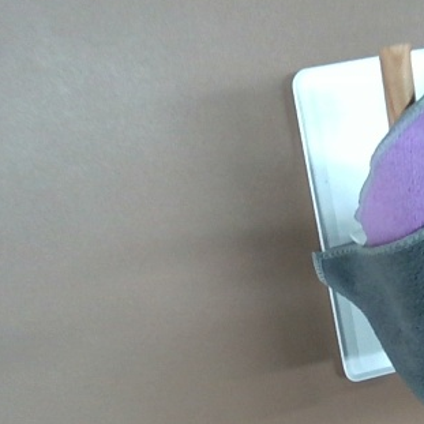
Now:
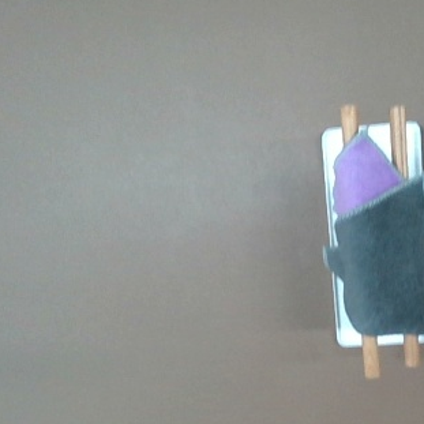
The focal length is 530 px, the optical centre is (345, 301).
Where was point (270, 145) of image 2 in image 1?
[206, 101]
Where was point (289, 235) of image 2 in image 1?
[257, 241]
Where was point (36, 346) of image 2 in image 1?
out of view
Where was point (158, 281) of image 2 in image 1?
[56, 341]
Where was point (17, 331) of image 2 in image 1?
out of view
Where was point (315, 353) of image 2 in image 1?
[315, 395]
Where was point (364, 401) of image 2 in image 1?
out of view
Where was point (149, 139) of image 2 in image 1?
out of view
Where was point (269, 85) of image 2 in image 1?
out of view
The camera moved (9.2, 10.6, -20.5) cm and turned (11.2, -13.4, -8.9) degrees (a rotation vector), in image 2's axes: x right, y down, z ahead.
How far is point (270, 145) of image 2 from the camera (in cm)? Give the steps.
Match in image 1: (206, 101)
Lens distortion: small
With the camera's turn undone = (206, 101) rotated by (-11.2, 13.4, 8.9) degrees = (359, 208)
Shift in x = 359 - 270 = 89 px
Pixels from centre = 359 - 345 = 14 px
Depth = (focal length · move right - pixels from centre · move ahead) / shift = (530 · 9.2 - 14 · (-20.5)) / 89 = (4876 - (-287)) / 89 = 5163 / 89 = 58.0 cm
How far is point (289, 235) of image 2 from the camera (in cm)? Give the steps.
Match in image 1: (257, 241)
Lens distortion: small
With the camera's turn undone = (257, 241) rotated by (-11.2, 13.4, 8.9) degrees = (384, 342)
Shift in y = 342 - 235 = 107 px
Pixels from centre = 342 - 301 = 41 px
Depth = (focal length · move down - pixels from centre · move ahead) / shift = (530 · 10.6 - 41 · (-20.5)) / 107 = (5618 - (-840.5)) / 107 = 6458.5 / 107 = 60.4 cm
